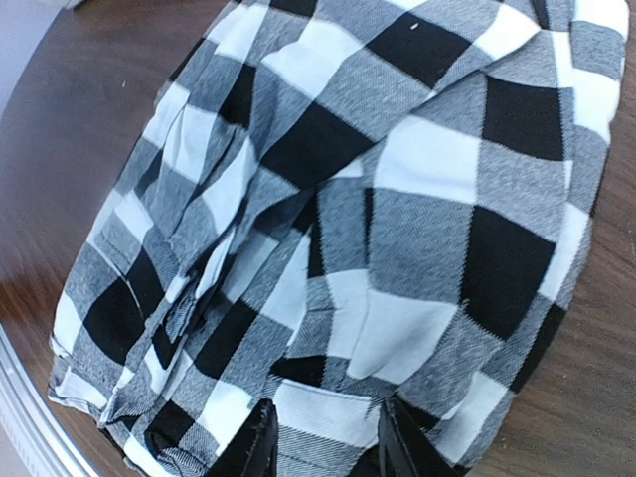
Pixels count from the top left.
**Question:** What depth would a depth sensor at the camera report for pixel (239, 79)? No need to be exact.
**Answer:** Pixel (239, 79) appears at a camera distance of 168 mm.

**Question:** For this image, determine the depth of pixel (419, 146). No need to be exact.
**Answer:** From the look of it, pixel (419, 146) is 131 mm from the camera.

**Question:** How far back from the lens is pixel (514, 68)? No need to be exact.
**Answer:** Pixel (514, 68) is at a depth of 128 mm.

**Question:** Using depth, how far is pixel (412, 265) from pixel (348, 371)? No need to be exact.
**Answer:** Taking depth into account, pixel (412, 265) and pixel (348, 371) are 49 mm apart.

